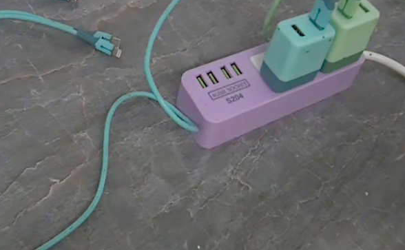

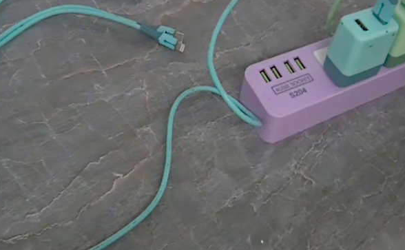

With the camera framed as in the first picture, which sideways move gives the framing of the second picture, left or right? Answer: Left
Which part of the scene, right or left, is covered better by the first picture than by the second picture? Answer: Right
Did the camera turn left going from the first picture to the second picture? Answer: Yes
